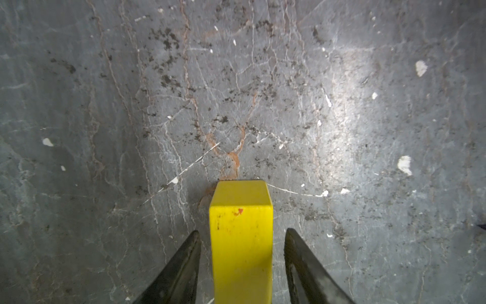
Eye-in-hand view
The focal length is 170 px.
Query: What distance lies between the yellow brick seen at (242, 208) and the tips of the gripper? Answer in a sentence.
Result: Distance is 31mm.
